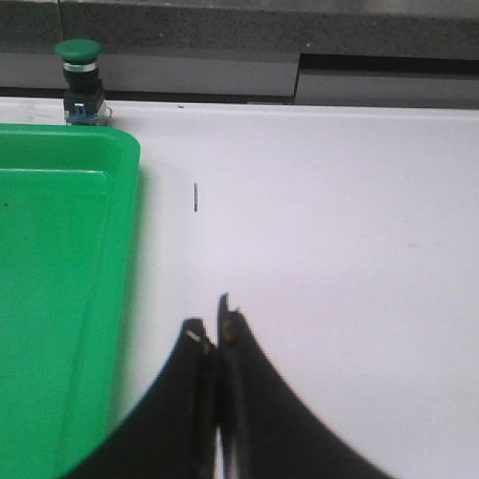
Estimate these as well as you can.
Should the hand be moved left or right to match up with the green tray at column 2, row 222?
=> Confirmed: left.
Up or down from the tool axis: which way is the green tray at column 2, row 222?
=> It's down.
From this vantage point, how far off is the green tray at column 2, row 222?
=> Looks like 35.5 centimeters.
